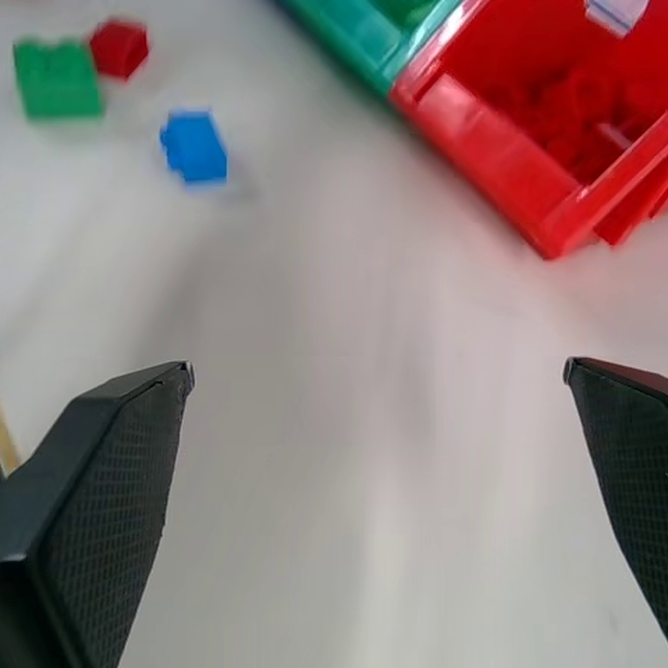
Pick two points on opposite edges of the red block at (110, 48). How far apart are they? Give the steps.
Actual size ≈ 3.0 cm
Edge pixels: (90, 46), (148, 53)
Apparent size = √((148 − 90)² + (53 − 46)²) = 58 px
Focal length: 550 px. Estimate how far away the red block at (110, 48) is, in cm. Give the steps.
Depth = focal length × actual size ÷ apparent size = 550 × 3.0 ÷ 58 = 28.4 cm
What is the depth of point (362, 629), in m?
0.148
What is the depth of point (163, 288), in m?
0.208
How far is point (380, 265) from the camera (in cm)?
23.8
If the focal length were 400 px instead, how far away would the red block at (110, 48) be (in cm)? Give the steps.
Depth = focal length × actual size ÷ apparent size = 400 × 3.0 ÷ 58 = 20.7 cm
